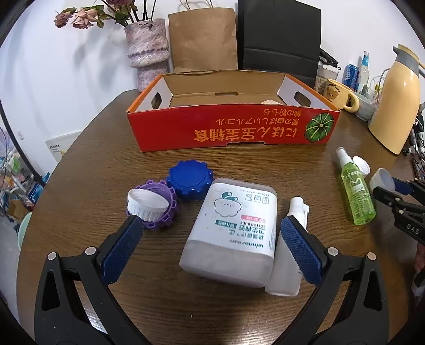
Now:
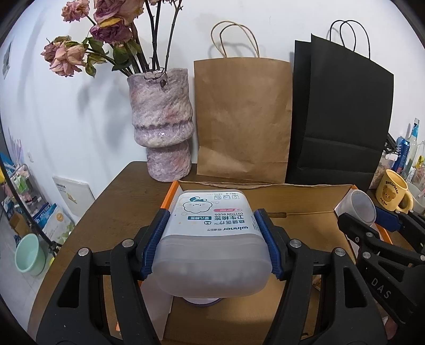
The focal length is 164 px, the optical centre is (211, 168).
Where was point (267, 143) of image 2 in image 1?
[221, 57]
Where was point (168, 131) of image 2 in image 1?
[154, 54]
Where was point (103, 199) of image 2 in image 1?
[105, 111]
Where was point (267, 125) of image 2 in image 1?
[219, 45]
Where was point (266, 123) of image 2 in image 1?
[218, 44]
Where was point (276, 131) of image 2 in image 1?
[226, 48]
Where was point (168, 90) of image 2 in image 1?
[153, 30]
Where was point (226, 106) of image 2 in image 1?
[191, 37]
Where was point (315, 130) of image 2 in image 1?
[251, 44]
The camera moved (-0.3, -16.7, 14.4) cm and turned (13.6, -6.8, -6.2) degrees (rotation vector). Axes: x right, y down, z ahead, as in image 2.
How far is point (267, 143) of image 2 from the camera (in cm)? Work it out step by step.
Same point in image 1: (221, 57)
Lens distortion: too large to triangulate
Depth ≈ 31.4 cm
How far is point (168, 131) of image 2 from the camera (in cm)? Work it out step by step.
Same point in image 1: (154, 54)
Lens distortion: too large to triangulate
Depth ≈ 28.8 cm
